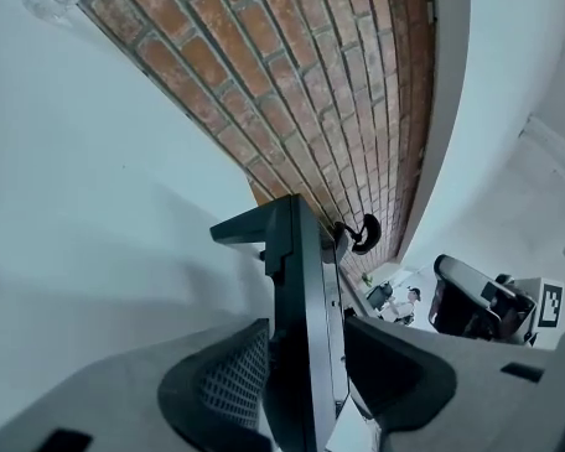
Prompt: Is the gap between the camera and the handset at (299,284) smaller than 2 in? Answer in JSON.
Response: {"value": false}

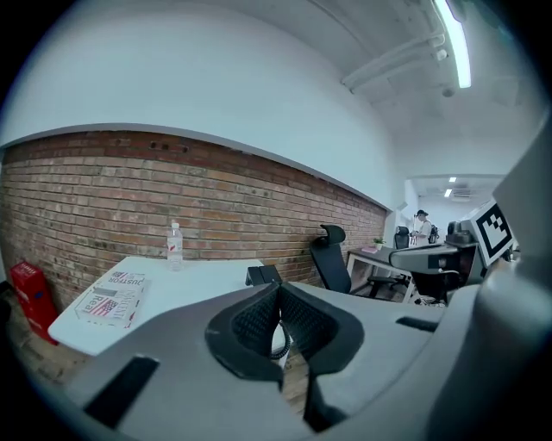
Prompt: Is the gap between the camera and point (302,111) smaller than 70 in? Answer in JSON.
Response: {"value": true}

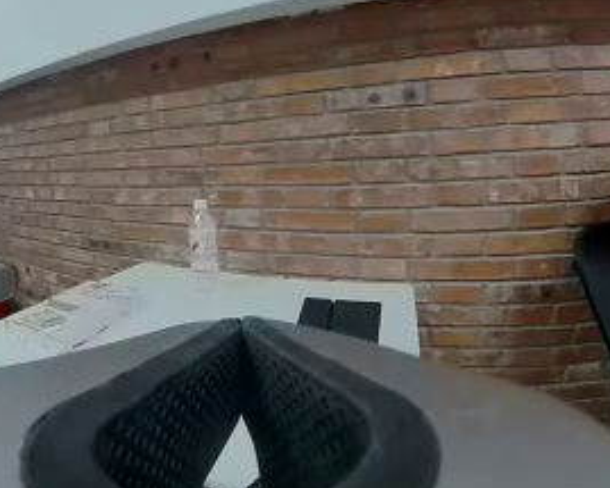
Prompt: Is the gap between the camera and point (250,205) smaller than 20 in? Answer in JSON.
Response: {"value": false}

